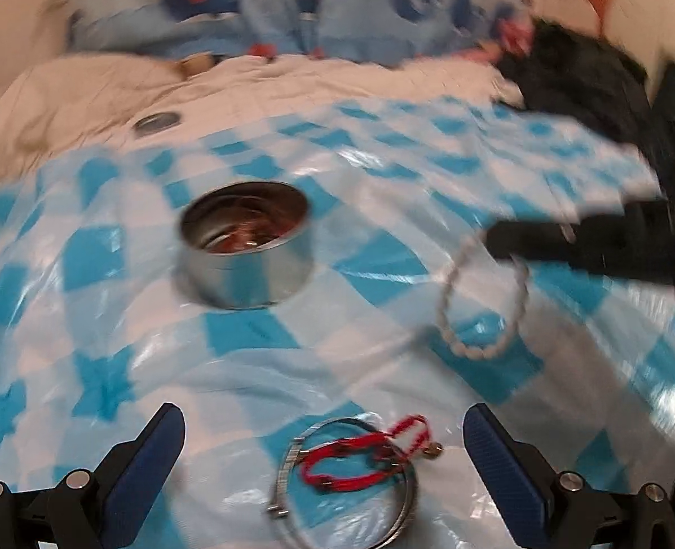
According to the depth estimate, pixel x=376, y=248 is 272 mm from the camera.
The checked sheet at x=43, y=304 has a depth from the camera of 192 mm.
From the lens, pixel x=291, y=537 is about 112 mm away.
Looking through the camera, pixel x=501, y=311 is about 219 mm away.
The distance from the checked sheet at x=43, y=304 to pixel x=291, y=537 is 236 mm.
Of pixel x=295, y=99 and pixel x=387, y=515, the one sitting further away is pixel x=295, y=99.
